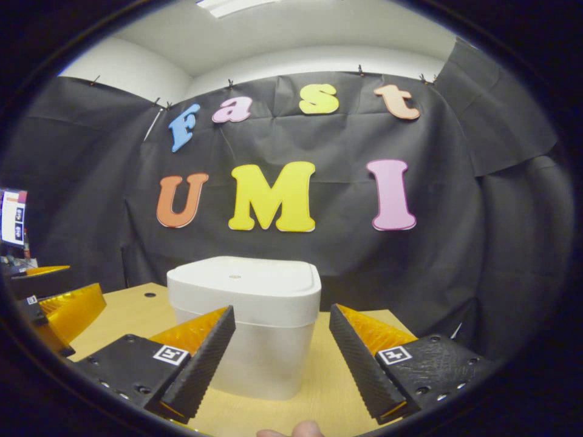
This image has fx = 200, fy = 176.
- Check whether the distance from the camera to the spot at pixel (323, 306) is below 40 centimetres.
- no
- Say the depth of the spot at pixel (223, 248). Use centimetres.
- around 73.6 centimetres
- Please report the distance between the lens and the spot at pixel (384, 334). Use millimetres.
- around 86 millimetres
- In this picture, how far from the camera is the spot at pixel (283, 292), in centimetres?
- around 18.4 centimetres
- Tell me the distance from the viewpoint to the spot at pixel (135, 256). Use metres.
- around 0.803 metres
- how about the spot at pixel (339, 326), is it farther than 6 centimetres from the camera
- yes
